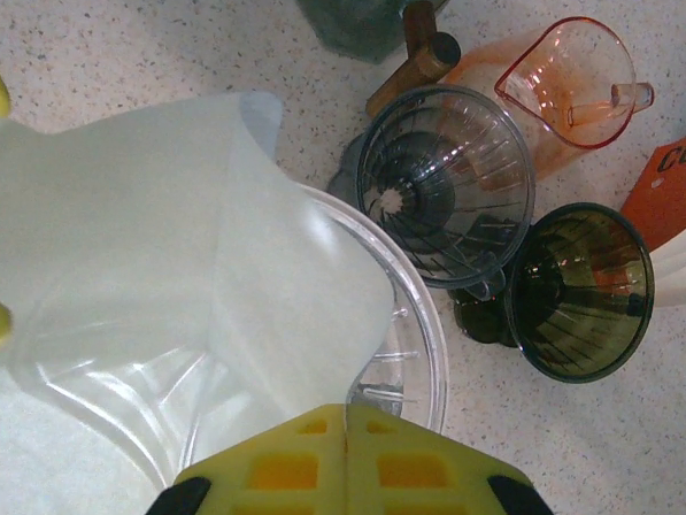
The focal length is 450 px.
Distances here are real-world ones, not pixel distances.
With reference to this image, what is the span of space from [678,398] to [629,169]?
0.209 m

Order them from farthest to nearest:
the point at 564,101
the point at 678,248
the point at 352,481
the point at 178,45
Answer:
1. the point at 564,101
2. the point at 678,248
3. the point at 178,45
4. the point at 352,481

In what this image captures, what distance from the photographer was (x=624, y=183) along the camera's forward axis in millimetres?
373

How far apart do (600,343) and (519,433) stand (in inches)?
4.32

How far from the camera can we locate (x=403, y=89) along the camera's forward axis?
0.246 m

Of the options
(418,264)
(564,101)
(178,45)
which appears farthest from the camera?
(564,101)

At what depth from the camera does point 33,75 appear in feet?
0.820

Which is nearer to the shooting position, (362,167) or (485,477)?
(485,477)

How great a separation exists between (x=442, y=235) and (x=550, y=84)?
15.2 centimetres

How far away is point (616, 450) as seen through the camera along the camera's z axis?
1.241ft

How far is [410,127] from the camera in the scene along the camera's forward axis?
251 millimetres

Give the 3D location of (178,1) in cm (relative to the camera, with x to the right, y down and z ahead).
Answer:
(-10.0, -15.5, 27.1)

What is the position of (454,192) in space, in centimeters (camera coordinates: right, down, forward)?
(7.0, -4.1, 28.3)

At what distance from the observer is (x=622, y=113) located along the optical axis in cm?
27.0

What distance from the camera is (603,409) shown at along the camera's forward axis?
373 millimetres

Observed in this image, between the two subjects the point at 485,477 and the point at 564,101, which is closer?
the point at 485,477

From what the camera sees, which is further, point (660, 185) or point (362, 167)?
point (660, 185)

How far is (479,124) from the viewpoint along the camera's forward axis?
0.249 meters

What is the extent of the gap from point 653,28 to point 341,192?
1.025 feet

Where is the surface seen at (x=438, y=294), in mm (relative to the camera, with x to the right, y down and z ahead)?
(69, 27, 326)

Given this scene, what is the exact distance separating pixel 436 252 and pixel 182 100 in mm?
178

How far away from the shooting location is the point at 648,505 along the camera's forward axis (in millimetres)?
390

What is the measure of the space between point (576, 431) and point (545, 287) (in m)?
0.136
